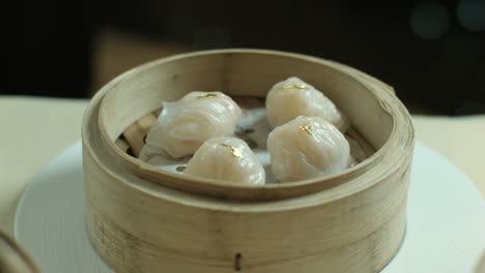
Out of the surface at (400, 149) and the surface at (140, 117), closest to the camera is the surface at (400, 149).
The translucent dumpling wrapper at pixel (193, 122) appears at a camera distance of 49 cm.
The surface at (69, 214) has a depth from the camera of 48 cm.
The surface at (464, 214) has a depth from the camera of 48 cm.
